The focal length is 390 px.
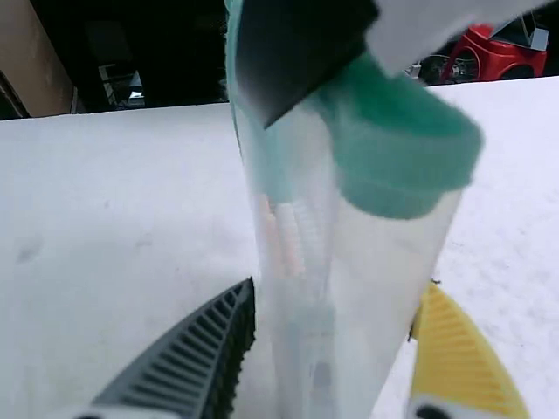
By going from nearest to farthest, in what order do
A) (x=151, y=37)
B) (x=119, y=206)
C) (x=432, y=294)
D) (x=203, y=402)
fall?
(x=203, y=402) < (x=432, y=294) < (x=119, y=206) < (x=151, y=37)

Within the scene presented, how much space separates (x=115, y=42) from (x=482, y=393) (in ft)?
5.655

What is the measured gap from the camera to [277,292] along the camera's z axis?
28.2cm

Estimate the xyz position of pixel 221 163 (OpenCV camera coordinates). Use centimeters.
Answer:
(-5.9, -4.7, 40.1)

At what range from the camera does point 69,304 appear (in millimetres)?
281

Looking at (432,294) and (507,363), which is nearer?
(432,294)

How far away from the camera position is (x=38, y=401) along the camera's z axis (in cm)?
23.3

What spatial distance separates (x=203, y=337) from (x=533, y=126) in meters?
0.508

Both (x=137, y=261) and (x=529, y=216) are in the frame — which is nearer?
(x=137, y=261)

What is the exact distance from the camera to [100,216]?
34.2 centimetres

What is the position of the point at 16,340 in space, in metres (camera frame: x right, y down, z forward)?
(-0.174, 0.086, 0.260)

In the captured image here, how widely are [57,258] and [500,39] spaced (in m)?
1.764

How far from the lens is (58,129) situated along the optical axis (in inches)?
16.81

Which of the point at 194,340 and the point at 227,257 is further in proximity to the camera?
the point at 227,257

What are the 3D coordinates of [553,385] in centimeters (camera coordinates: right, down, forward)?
(17.5, 11.2, 24.9)

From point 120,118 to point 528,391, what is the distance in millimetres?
449

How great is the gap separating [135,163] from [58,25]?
1.163 metres

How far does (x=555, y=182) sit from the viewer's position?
0.397 m

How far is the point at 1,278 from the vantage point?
29.4 centimetres

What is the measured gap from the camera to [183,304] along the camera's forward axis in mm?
284

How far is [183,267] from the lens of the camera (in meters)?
0.307

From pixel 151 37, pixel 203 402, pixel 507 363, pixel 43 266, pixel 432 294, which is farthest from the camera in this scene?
pixel 151 37

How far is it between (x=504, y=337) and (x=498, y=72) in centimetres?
160.5
